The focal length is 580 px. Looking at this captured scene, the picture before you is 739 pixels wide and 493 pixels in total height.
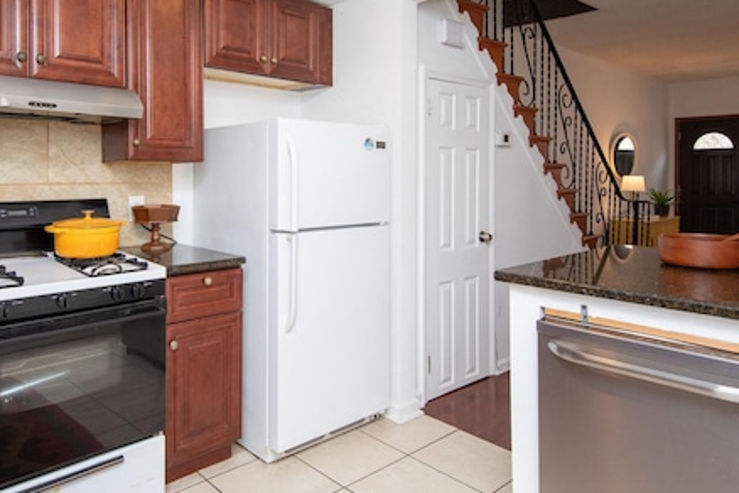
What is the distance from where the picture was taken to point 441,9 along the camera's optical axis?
333 centimetres

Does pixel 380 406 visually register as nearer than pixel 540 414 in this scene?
No

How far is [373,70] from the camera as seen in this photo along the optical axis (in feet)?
10.3

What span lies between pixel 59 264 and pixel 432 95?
2.13 metres

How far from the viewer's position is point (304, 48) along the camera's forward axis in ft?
10.3

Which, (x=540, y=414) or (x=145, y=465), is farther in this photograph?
(x=145, y=465)

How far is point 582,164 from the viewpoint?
6.22 meters

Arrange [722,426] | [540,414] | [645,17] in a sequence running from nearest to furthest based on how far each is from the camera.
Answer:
[722,426] → [540,414] → [645,17]

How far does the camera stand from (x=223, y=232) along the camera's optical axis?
286 centimetres

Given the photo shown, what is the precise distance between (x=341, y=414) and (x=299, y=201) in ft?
3.66

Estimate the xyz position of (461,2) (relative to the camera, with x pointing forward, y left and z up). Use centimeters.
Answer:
(352, -55, 149)

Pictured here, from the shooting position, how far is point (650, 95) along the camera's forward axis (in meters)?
8.23

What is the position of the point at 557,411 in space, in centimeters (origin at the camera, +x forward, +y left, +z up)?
(181, -55, -48)

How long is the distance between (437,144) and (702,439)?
6.96ft

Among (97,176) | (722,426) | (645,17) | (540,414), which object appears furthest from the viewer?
(645,17)

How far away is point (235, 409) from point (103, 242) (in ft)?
3.24

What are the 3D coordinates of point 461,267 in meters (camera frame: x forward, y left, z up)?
(3.58, -0.54, -0.12)

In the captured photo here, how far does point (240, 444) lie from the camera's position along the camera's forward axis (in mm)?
2857

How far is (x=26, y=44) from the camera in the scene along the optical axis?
2085 millimetres

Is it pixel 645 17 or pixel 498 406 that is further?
pixel 645 17

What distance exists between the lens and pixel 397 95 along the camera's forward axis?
3.05m

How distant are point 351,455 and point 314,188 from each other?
1.29 metres

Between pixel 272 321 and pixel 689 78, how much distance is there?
313 inches
